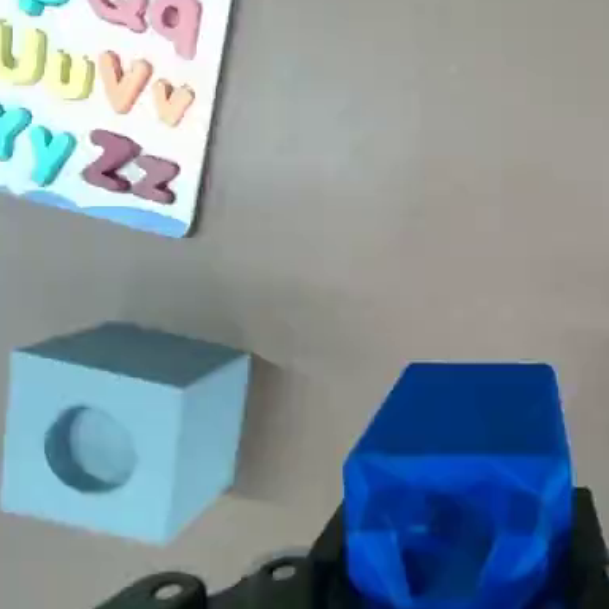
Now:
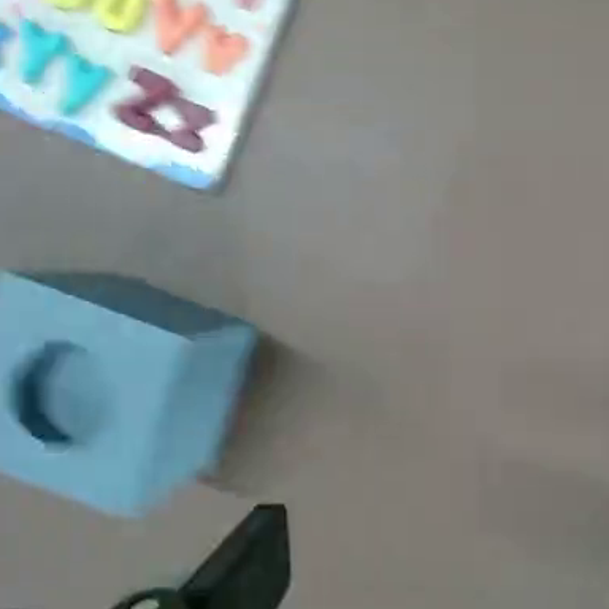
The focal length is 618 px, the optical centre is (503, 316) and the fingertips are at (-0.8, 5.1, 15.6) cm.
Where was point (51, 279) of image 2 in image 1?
[57, 350]
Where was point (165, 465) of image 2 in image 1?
[188, 493]
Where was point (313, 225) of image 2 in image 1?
[284, 254]
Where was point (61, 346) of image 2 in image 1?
[78, 408]
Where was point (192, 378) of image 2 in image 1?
[199, 417]
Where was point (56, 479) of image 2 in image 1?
[99, 520]
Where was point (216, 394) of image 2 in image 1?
[228, 418]
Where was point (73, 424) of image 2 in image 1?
[105, 469]
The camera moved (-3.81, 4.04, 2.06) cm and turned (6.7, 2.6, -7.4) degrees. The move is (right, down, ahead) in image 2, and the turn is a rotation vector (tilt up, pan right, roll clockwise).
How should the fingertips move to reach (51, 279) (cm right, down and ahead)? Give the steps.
Same point in image 1: (57, 350)
Lens distortion: small
Corrected for the turn = (57, 350) rotated by (-6.7, -2.6, 7.4) degrees = (4, 363)
Parallax in y = 363 − 279 = 84 px
Pixels from centre = 363 − 316 = 47 px
Depth = (focal length × move down − pixels from centre × move ahead) / parallax = (618 × 4.04 − 47 × 2.06) / 84 = (2496.72 − 96.82) / 84 = 2399.9 / 84 = 28.6 cm
Right of the camera ≈ -21.2 cm
Down from the camera ≈ -1.7 cm
Offset = (right, down, depth) − fingertips = (-21.2, -1.7, 28.6) − (-0.8, 5.1, 15.6) = (-20.4, -6.8, 13.0) cm
Between the fingers? no
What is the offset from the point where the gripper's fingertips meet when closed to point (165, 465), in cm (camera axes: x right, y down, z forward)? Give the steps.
Same point in image 1: (188, 493)
Lens distortion: small
Corrected for the turn = (188, 493) rotated by (-6.7, -2.6, 7.4) degrees = (112, 532)
Parallax in y = 532 − 465 = 67 px
Pixels from centre = 532 − 316 = 216 px
Depth = (focal length × move down − pixels from centre × move ahead) / parallax = (618 × 4.04 − 216 × 2.06) / 67 = (2496.72 − 444.96) / 67 = 2051.76 / 67 = 30.6 cm
Right of the camera ≈ -16.9 cm
Down from the camera ≈ 7.5 cm
Offset = (right, down, depth) − fingertips = (-16.9, 7.5, 30.6) − (-0.8, 5.1, 15.6) = (-16.1, 2.4, 15.0) cm
Between the fingers? no
